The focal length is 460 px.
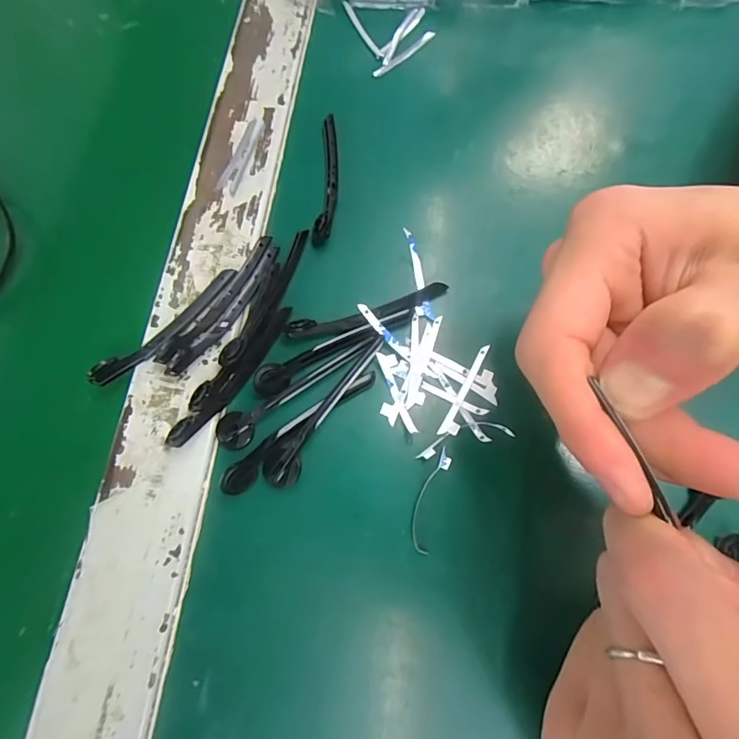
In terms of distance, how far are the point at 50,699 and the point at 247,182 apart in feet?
0.72

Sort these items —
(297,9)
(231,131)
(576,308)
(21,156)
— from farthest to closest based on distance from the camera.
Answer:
(21,156) → (297,9) → (231,131) → (576,308)

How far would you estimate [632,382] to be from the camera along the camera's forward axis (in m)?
0.11

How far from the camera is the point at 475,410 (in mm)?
186

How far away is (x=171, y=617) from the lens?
0.16 metres

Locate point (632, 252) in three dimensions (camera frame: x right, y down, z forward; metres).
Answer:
(0.072, -0.032, 0.125)

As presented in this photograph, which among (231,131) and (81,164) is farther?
(81,164)

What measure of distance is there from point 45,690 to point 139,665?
3.2cm

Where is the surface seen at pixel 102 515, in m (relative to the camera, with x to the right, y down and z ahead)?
(-0.101, 0.056, 0.174)

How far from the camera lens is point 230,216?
215 millimetres

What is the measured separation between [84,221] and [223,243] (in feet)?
3.26

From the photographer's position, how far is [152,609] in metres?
0.16

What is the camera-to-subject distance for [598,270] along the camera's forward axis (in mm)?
125

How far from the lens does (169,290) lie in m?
0.20

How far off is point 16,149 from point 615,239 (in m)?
1.14

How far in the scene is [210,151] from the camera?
0.23m

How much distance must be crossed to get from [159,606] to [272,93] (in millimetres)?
242

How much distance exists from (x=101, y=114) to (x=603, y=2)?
100.9 cm

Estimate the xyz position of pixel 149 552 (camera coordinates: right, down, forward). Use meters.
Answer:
(-0.082, 0.068, 0.170)

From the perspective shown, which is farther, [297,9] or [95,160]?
[95,160]

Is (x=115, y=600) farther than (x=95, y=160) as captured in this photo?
No

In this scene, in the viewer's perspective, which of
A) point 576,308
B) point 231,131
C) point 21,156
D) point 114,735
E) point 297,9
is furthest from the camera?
point 21,156

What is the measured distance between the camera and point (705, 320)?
0.332 ft
